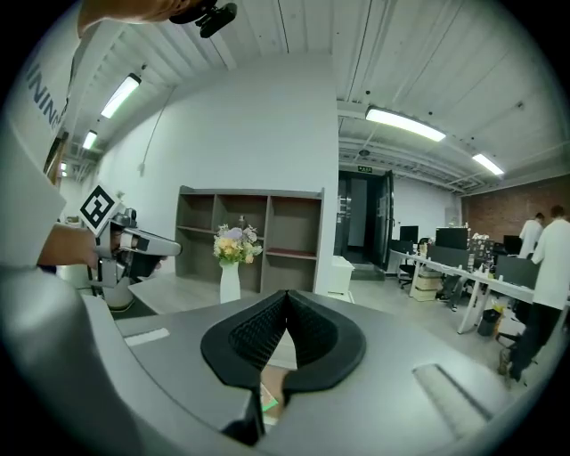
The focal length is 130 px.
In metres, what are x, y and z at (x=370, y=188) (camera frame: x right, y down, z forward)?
(2.327, -1.023, 3.301)

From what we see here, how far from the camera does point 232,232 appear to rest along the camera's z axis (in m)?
0.55

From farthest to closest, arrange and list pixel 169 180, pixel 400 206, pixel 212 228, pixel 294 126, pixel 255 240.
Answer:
1. pixel 400 206
2. pixel 169 180
3. pixel 294 126
4. pixel 212 228
5. pixel 255 240

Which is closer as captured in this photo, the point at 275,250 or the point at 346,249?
the point at 275,250

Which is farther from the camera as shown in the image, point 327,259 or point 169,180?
point 169,180

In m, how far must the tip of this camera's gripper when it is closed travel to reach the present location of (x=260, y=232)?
0.66

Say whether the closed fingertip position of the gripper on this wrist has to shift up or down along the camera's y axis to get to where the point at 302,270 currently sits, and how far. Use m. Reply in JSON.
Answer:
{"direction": "down", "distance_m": 0.194}

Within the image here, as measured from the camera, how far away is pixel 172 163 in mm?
894

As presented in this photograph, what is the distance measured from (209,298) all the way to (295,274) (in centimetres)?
46.8

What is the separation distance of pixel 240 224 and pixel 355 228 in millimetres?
3481

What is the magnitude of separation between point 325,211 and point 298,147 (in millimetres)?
416

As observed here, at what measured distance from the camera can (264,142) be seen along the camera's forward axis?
2.519 ft

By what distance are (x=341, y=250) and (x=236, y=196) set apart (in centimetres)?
335.2

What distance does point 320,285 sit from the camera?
708mm

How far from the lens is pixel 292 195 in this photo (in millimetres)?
618

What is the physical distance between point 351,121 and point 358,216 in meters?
2.43

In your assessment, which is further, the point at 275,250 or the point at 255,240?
the point at 275,250

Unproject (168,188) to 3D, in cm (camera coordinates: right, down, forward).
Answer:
(-98.6, -30.9, 89.2)

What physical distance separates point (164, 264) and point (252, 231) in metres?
1.10

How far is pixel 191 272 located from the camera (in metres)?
0.82

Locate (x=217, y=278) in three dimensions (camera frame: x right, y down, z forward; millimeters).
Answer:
(-451, 347, 792)

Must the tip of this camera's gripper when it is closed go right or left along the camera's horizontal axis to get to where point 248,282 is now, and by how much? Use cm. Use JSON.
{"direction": "left", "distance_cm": 22.1}

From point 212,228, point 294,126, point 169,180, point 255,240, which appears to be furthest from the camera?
point 169,180

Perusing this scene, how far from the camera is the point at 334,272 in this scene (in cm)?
109.7

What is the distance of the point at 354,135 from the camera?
199.6cm

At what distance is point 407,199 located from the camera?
9.307ft

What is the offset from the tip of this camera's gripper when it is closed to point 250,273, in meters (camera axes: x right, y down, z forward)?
(-0.207, 0.236, 0.653)
